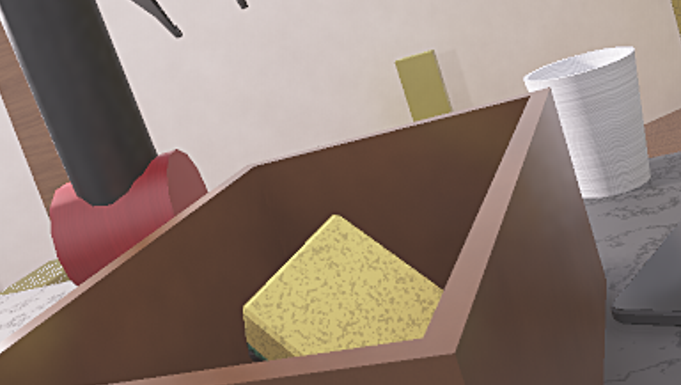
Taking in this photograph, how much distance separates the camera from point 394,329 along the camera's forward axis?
0.345 meters

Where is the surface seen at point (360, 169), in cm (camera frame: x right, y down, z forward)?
(1.2, -1.4, 50.7)

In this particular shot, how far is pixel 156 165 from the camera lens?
598 millimetres

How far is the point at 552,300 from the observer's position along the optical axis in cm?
32.4

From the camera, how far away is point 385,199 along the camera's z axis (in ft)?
1.669

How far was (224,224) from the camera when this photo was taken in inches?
18.96

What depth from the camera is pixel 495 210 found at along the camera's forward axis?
288mm

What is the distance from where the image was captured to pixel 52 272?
1.683 m

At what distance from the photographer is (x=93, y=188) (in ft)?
1.933

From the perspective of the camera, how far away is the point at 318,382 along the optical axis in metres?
0.212
